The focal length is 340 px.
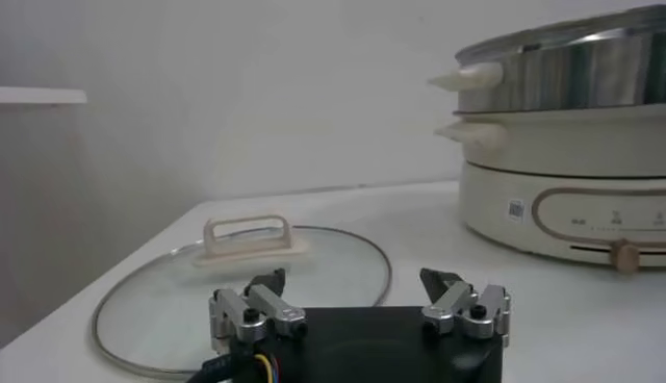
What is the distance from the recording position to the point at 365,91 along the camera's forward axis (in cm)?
66.9

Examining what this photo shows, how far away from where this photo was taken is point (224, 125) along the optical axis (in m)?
0.67

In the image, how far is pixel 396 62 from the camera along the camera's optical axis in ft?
2.16

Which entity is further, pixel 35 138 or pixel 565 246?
pixel 35 138

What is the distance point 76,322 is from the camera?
302 millimetres

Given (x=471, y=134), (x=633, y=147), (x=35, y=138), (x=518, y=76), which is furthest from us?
(x=35, y=138)

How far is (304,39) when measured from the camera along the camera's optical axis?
0.64 meters

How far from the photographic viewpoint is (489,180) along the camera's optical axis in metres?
0.38

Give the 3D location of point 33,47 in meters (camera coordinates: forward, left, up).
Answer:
(0.611, 0.537, 0.268)

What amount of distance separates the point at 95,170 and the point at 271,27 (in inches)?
17.48

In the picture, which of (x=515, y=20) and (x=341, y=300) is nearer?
(x=341, y=300)

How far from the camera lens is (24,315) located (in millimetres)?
744

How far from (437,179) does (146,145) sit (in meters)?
0.59

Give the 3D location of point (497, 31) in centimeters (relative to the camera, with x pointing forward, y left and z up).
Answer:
(66.4, -32.1, 32.2)

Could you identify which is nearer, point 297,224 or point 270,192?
point 297,224

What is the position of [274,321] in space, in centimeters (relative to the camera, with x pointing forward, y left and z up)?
(15.3, 2.6, -5.5)

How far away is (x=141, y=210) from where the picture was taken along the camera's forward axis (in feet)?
2.31

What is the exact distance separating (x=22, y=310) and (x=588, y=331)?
3.293 ft

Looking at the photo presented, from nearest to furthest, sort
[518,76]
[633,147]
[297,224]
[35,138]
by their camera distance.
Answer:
[633,147]
[518,76]
[297,224]
[35,138]

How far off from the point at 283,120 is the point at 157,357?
0.50 metres

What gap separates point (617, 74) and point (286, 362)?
12.92 inches

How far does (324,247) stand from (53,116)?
60.2 cm

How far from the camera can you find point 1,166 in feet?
2.16
